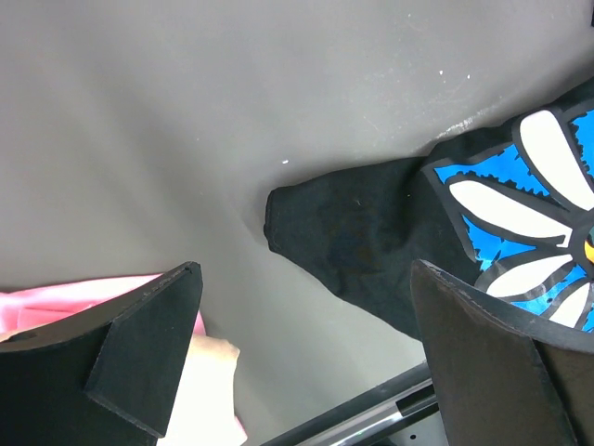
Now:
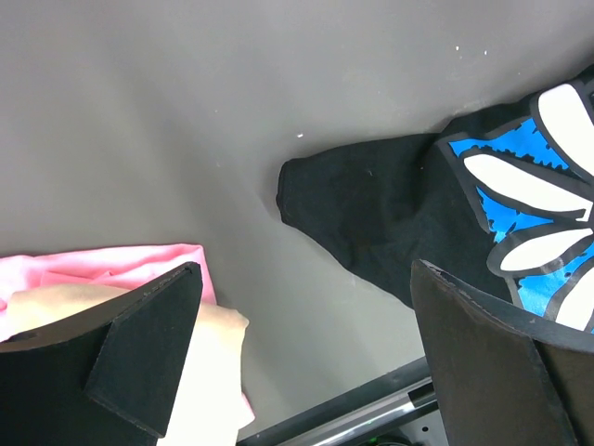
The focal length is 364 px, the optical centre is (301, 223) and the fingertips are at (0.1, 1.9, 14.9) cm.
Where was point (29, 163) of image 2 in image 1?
out of view
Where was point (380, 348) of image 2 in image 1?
[368, 364]
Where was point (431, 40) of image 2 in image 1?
[415, 64]
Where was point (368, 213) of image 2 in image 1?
[357, 243]
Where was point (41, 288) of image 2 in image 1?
[20, 326]
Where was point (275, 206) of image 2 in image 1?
[262, 236]
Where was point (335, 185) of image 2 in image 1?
[323, 214]
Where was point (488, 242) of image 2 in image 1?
[475, 270]
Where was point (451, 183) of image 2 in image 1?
[438, 211]
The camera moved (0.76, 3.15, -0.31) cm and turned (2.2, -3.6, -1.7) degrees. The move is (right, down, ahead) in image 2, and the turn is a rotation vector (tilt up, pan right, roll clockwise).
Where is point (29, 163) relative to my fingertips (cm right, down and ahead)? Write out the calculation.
In image 1: out of view, so can't triangulate
Estimated depth ≈ 28.4 cm
Right of the camera ≈ -21.6 cm
Down from the camera ≈ -4.8 cm
Offset = (right, down, depth) - fingertips = (-21.6, -4.8, 28.4) - (0.1, 1.9, 14.9) = (-21.7, -6.7, 13.5) cm
Would the fingertips close on that exact spot? no
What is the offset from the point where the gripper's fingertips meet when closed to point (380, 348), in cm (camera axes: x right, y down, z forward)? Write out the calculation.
In image 1: (368, 364)
Lens distortion: small
With the camera's turn undone = (368, 364) rotated by (-2.2, 3.6, 1.7) degrees = (389, 385)
Shift in y = 385 - 348 = 37 px
Pixels from centre = 385 - 223 = 162 px
Depth = (focal length · move down - pixels from centre · move ahead) / shift = (364 · 3.15 - 162 · (-0.31)) / 37 = (1146.6 - (-50.22)) / 37 = 1196.82 / 37 = 32.3 cm
Right of the camera = (x - centre x) · depth / focal length = (380 - 301) · 32.3 / 364 = 7.0 cm
Down from the camera = (y - centre y) · depth / focal length = (348 - 223) · 32.3 / 364 = 11.1 cm
Offset = (right, down, depth) - fingertips = (7.0, 11.1, 32.3) - (0.1, 1.9, 14.9) = (6.9, 9.2, 17.4) cm
Would the fingertips close on that exact spot? no
